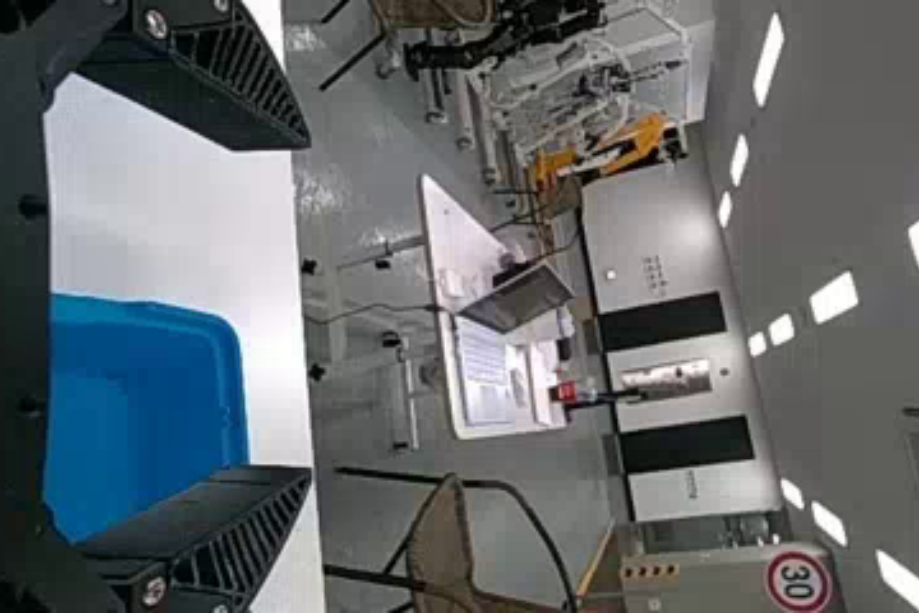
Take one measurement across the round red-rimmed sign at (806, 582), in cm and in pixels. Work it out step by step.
Actual size ≈ 45.4 cm
Endpoints: (767, 582), (830, 582)
Size in pixels = 830 − 767 = 63 px
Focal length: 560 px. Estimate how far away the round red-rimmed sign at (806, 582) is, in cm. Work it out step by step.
Depth = focal length × actual size / size in pixels = 560 × 45.4 / 63 = 403.6 cm
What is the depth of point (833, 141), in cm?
432.2
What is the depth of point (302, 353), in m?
0.60
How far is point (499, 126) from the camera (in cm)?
506.6
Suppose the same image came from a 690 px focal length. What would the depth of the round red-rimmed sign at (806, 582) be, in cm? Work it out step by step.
Depth = focal length × actual size / size in pixels = 690 × 45.4 / 63 = 497.2 cm
